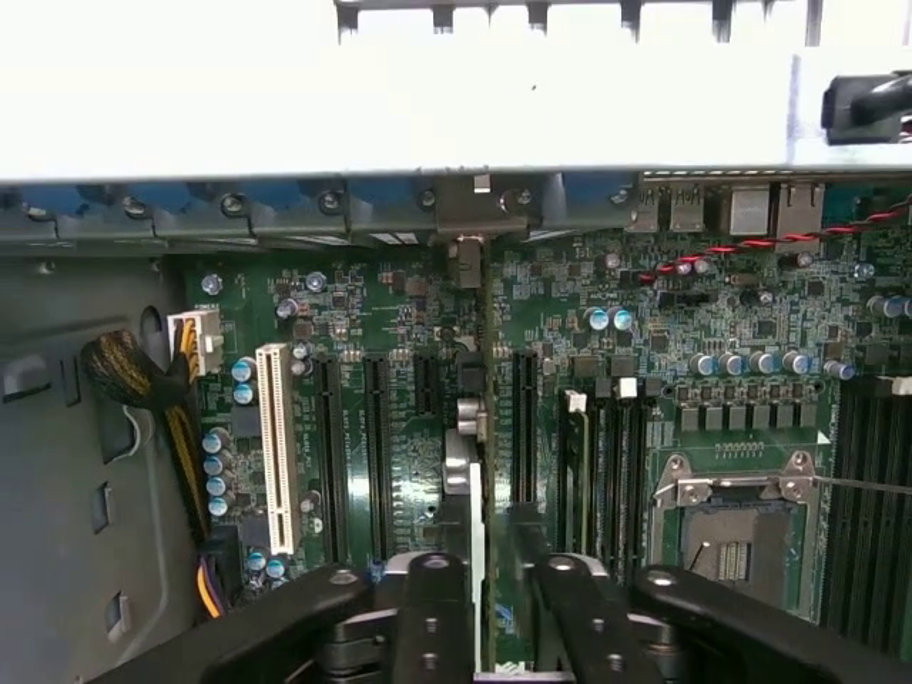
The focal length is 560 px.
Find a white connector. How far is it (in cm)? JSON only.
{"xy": [274, 449], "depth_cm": 22.4}
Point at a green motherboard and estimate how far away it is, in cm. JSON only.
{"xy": [415, 305], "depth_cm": 23.0}
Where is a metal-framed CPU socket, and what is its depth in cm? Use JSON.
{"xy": [741, 520], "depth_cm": 24.8}
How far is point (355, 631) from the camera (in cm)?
9.4
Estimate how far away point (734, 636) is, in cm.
8.7
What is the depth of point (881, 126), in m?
0.080
